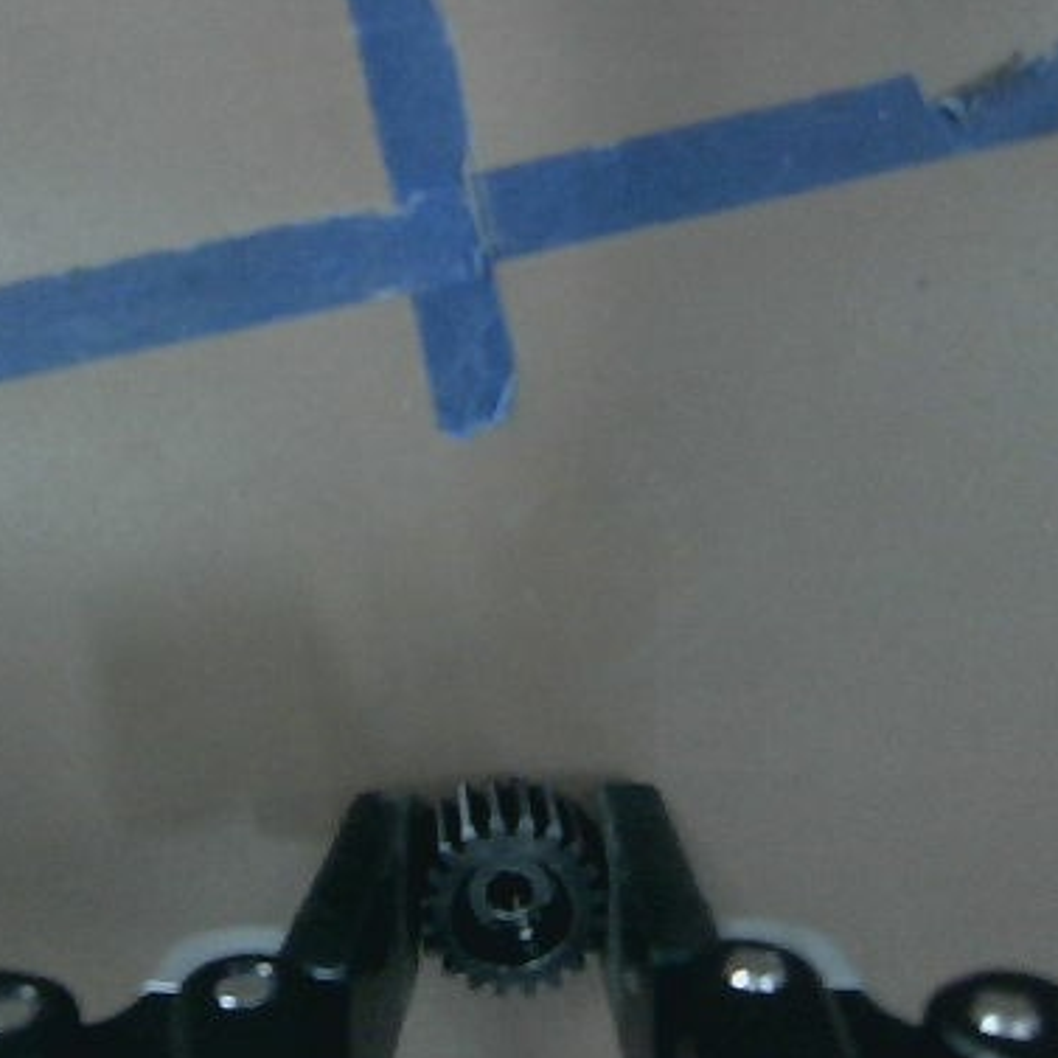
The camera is 0.142 m above the table.
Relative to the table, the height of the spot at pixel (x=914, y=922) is 0.000 m.
